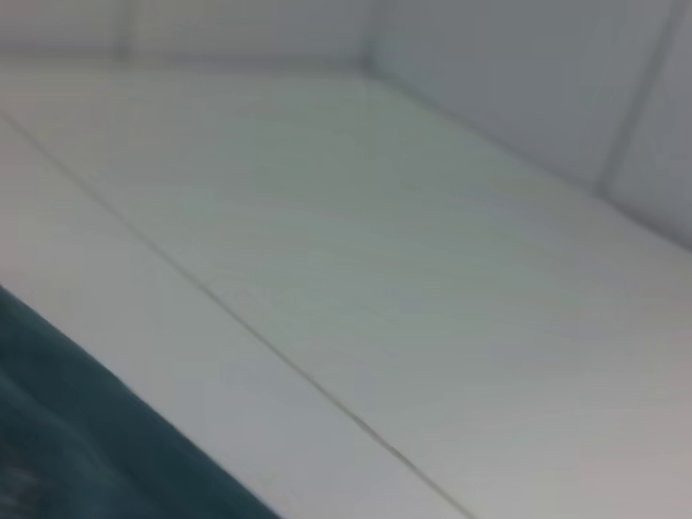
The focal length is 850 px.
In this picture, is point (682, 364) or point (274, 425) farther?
point (682, 364)

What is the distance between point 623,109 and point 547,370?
436mm

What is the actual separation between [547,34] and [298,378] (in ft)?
2.036

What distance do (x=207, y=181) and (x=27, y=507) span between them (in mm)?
390

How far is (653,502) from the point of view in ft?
1.564

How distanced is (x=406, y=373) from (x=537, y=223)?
0.352 metres

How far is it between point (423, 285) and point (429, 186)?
0.219 metres

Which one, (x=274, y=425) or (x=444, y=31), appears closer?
(x=274, y=425)

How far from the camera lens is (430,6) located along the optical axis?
1.060 m

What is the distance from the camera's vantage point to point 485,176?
2.984 feet

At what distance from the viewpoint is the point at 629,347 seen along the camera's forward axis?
640mm

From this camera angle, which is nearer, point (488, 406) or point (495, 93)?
point (488, 406)

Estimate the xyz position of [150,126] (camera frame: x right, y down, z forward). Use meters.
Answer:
(-0.177, -0.120, 0.768)

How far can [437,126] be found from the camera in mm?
1031

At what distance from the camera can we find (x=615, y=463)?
0.501m

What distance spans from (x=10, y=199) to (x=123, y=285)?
120mm

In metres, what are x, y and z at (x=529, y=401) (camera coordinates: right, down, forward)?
(0.113, 0.088, 0.533)

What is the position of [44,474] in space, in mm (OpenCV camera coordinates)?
(-127, 91, 358)

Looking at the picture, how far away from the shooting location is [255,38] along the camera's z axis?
3.339 ft

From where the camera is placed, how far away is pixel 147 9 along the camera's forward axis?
900mm

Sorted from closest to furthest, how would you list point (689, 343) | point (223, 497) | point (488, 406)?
point (223, 497) < point (488, 406) < point (689, 343)

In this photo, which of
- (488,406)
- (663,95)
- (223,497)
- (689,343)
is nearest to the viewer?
(223,497)

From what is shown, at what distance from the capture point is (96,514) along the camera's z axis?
1.134 ft
